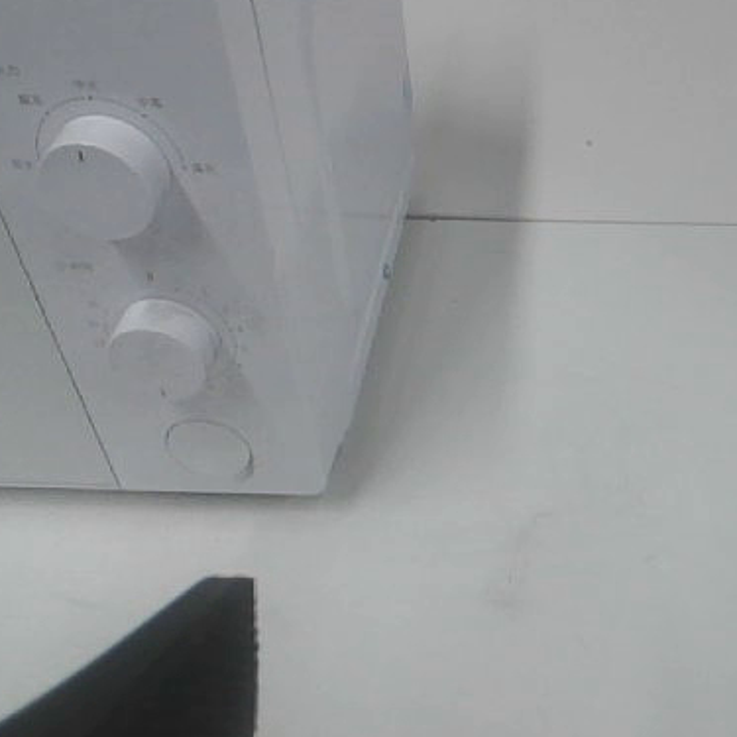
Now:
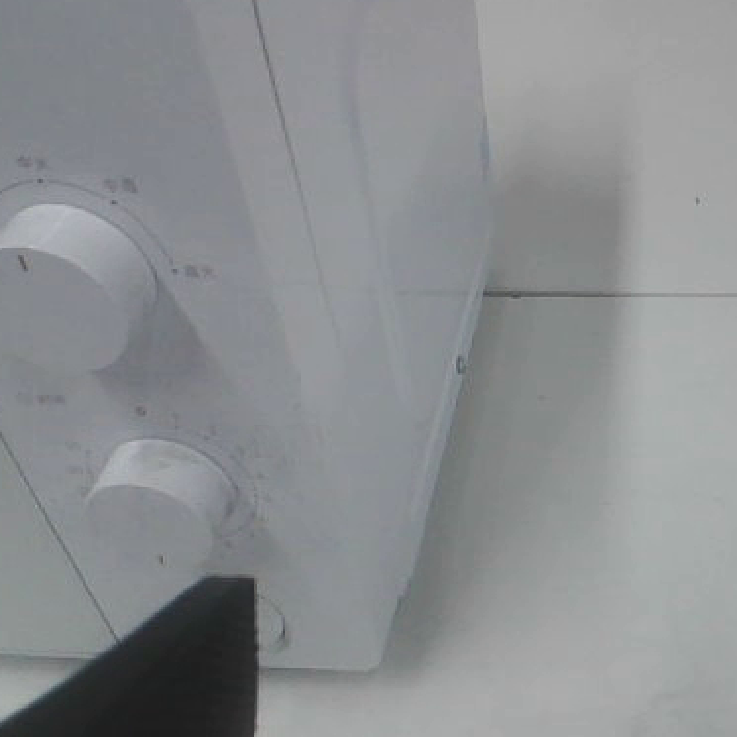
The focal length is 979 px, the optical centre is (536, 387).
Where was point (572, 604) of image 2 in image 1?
[476, 453]
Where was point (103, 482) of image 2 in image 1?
[120, 329]
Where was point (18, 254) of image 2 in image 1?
[78, 149]
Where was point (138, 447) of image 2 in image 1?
[147, 304]
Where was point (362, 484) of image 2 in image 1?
[314, 344]
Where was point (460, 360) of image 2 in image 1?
[386, 267]
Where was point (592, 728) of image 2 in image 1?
[488, 536]
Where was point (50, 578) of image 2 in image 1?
[63, 417]
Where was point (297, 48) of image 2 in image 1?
[274, 6]
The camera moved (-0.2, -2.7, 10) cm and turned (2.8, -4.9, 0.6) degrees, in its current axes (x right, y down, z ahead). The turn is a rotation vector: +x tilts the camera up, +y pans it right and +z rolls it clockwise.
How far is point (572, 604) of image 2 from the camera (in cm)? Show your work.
Same point in image 1: (476, 453)
Lens distortion: small
With the camera's turn undone = (476, 453) rotated by (-2.8, 4.9, -0.6) degrees = (561, 501)
Parallax in y = 501 - 604 = -103 px
Pixels from centre = 501 - 387 = 114 px
Depth = (focal length * move down - pixels from centre * move ahead) / parallax = (979 * (-2.7) - 114 * 10) / (-103) = (-2643.3 - 1140) / (-103) = -3783.3 / (-103) = 36.7 cm
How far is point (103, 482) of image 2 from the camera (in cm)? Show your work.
Same point in image 1: (120, 329)
Lens distortion: small
With the camera's turn undone = (120, 329) rotated by (-2.8, 4.9, -0.6) degrees = (216, 382)
Parallax in x = 216 - 103 = 113 px
Pixels from centre = 216 - 536 = -320 px
Depth = (focal length * move right - pixels from centre * move ahead) / parallax = (979 * (-0.2) - (-320) * 10) / 113 = (-195.8 - (-3200)) / 113 = 3004.2 / 113 = 26.6 cm
